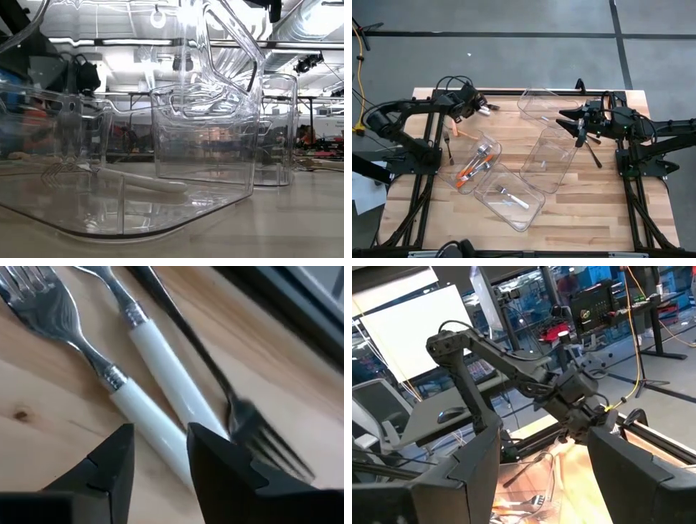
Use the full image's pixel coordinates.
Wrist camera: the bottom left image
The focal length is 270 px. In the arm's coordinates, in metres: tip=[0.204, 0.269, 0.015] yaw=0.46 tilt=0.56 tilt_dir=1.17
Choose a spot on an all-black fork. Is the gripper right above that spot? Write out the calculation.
All-black fork: pixel (248, 420)
Spot straight below the gripper: (141, 429)
Error right in the image ~ 0.071 m
Error up in the image ~ 0.001 m
Image right, in the arm's axes = (cos(yaw), sin(yaw)) = (cos(0.46), sin(0.46)) = (0.896, 0.444)
Image up, in the arm's axes = (-sin(yaw), cos(yaw)) = (-0.444, 0.896)
Move = error right * image right + error up * image up = 0.071 * (0.896, 0.444) + 0.001 * (-0.444, 0.896) = (0.063, 0.032) m
Target = tip + move = (0.204, 0.269) + (0.063, 0.032) = (0.267, 0.301) m
Length of the move = sqrt(0.063**2 + 0.032**2) = 0.071 m
Lined up (within 0.02 m)? 0.071 >= 0.02, so no
